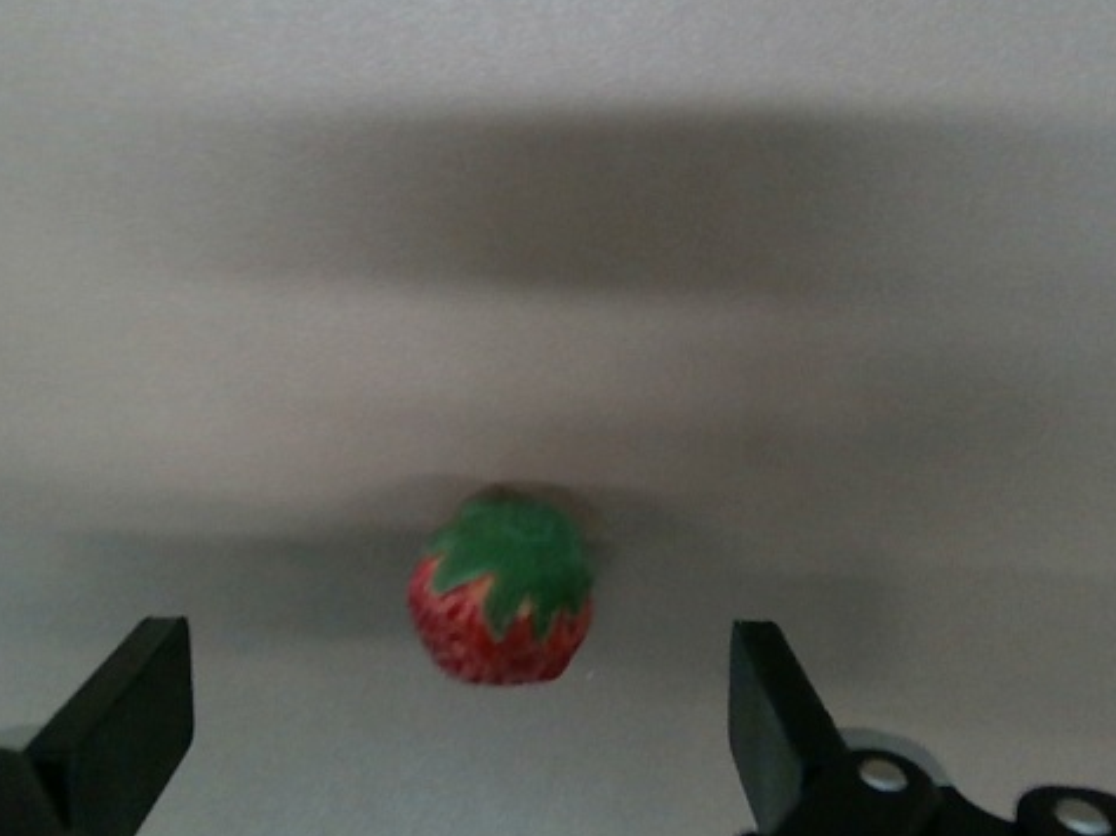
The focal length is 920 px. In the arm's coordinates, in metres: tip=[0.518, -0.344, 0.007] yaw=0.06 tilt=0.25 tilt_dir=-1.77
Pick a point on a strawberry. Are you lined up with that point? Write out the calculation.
Strawberry: at (500, 589)
Going straight down, the gripper lands at: (463, 640)
Gap right in the picture: about 0.008 m
Gap up in the picture: about 0.018 m
Picture right, in the arm's axes = (cos(yaw), sin(yaw)) = (cos(0.06), sin(0.06)) = (0.998, 0.060)
Picture up, in the arm's axes = (-sin(yaw), cos(yaw)) = (-0.060, 0.998)
Move = gap right * picture right + gap up * picture up = 0.008 * (0.998, 0.060) + 0.018 * (-0.060, 0.998) = (0.007, 0.018) m
Goal = tip + move = (0.518, -0.344) + (0.007, 0.018) = (0.525, -0.326) m
Length of the move = sqrt(0.007^2 + 0.018^2) = 0.019 m
Lined up (within 0.02 m)? 0.019 < 0.02, so yes
